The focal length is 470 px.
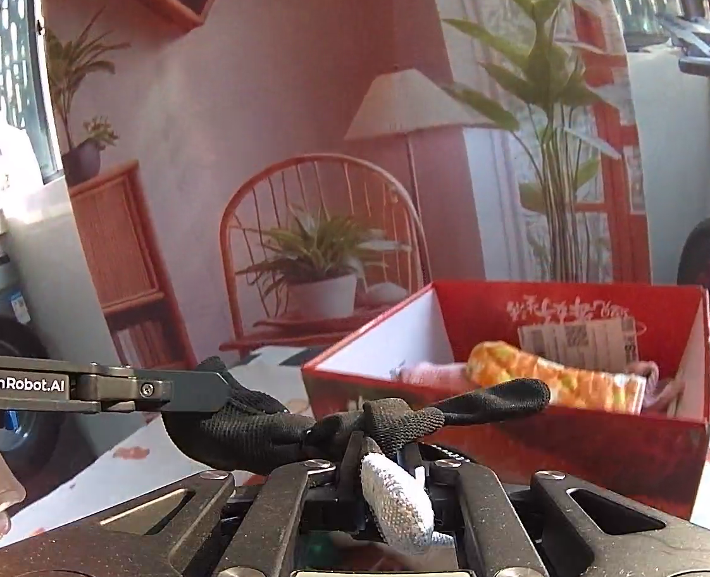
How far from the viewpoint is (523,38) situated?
2.630ft

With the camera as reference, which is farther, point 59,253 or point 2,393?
point 59,253

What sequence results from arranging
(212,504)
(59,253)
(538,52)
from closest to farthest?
(212,504) < (538,52) < (59,253)

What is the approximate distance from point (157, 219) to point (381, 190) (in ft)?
1.543

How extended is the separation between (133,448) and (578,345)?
56.5cm

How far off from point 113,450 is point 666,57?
1.619 metres

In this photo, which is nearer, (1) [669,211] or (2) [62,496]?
(2) [62,496]

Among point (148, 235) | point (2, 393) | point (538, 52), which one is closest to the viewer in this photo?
point (2, 393)

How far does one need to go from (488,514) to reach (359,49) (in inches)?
35.83

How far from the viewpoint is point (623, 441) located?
0.223 meters

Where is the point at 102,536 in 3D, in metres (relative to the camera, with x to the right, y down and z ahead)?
(-0.041, 0.038, 0.059)

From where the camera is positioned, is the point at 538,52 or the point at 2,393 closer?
the point at 2,393

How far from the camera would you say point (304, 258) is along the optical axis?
0.951 metres

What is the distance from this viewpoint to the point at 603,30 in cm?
77.7

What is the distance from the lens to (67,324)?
1317 mm

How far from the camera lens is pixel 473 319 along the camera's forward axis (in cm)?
52.3

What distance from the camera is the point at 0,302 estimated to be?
116.7 centimetres

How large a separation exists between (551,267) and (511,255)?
92mm

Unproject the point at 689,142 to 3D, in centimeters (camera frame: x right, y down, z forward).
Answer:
(98.6, -46.7, 110.8)

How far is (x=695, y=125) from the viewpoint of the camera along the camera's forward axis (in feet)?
3.582

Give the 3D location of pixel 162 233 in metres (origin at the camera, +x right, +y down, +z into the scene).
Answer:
(-0.408, -0.122, 0.943)

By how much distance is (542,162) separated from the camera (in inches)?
34.14

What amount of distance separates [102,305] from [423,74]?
85.0 centimetres
